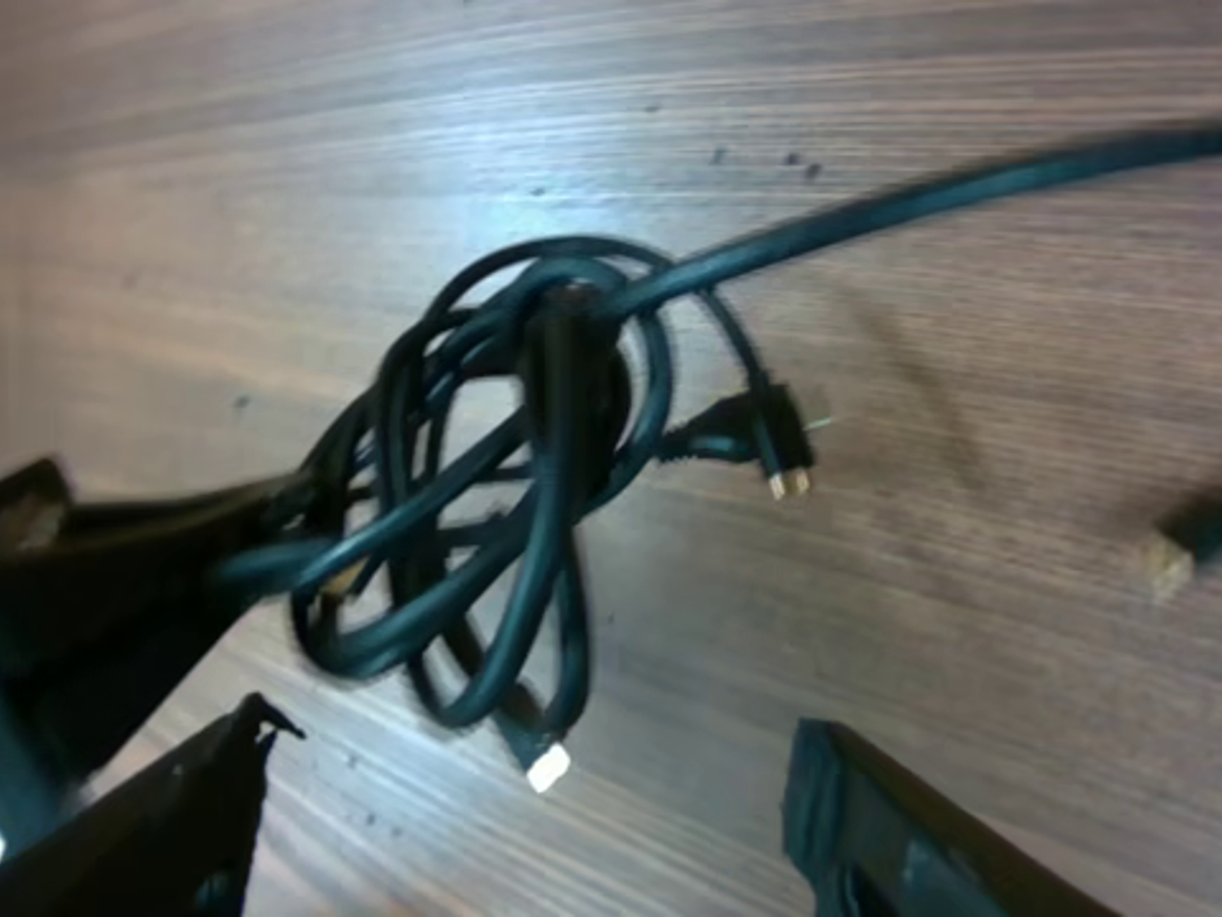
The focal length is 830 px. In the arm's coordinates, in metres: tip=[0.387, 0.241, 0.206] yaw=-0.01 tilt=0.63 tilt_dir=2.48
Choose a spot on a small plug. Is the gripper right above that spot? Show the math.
Small plug: at (1210, 523)
Spot straight below the gripper: (858, 529)
Error right in the image ≈ 0.094 m
Error up in the image ≈ 0.009 m
Image right, in the arm's axes = (cos(yaw), sin(yaw)) = (cos(-0.01), sin(-0.01)) = (1.000, -0.010)
Image up, in the arm's axes = (-sin(yaw), cos(yaw)) = (0.010, 1.000)
Move = error right * image right + error up * image up = 0.094 * (1.000, -0.010) + 0.009 * (0.010, 1.000) = (0.094, 0.008) m
Target = tip + move = (0.387, 0.241) + (0.094, 0.008) = (0.481, 0.249) m
Distance to move = sqrt(0.094^2 + 0.008^2) = 0.094 m
Lined up (within 0.02 m)? 0.094 >= 0.02, so no
